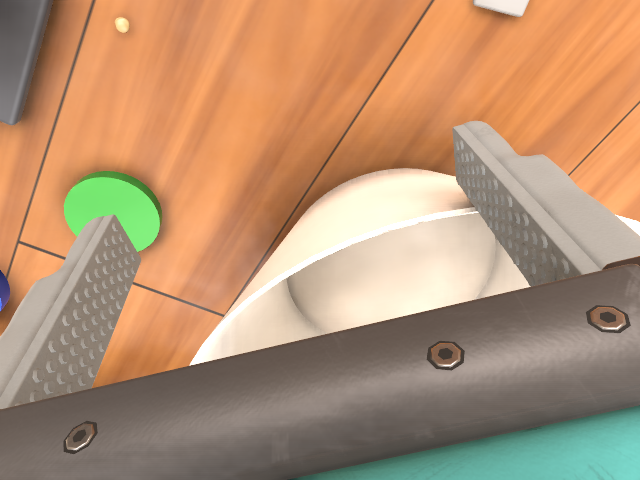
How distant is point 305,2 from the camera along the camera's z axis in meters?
0.22

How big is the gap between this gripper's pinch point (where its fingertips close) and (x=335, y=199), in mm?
88

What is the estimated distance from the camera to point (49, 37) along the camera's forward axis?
224 millimetres

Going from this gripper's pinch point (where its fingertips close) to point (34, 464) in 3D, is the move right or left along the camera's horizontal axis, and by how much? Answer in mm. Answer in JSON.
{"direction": "left", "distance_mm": 27}

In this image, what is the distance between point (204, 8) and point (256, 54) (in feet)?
0.10

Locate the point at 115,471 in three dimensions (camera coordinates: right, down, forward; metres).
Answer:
(-0.025, 0.029, 0.057)

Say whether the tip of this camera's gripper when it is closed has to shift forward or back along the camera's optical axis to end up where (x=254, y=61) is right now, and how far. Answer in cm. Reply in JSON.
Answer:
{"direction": "forward", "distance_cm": 8.6}

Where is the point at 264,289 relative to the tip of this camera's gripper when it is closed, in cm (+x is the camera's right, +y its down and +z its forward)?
(-0.8, 3.1, 0.4)

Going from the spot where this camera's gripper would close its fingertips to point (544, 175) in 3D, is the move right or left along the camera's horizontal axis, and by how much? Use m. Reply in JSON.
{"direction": "right", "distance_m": 0.064}

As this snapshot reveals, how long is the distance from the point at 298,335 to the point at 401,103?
17.1cm

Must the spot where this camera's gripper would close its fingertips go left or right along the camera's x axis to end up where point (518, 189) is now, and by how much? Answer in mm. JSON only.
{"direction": "right", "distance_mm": 57}

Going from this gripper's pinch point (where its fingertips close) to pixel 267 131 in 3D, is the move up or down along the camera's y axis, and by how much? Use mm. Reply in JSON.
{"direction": "up", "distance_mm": 47}

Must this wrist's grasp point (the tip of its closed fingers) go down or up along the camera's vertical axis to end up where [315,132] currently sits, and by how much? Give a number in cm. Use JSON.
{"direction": "up", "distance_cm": 4.7}

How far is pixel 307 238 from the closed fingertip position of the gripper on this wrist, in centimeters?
3.5

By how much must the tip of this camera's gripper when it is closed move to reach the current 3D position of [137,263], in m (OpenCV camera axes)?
(-0.052, 0.022, 0.005)

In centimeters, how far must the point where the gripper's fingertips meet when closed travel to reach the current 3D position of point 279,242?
15.3

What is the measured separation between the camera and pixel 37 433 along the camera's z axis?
0.07 meters

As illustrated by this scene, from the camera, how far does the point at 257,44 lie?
0.23m

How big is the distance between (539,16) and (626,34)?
5.2cm

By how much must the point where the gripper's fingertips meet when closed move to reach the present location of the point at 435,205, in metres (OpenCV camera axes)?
(0.050, 0.003, 0.004)
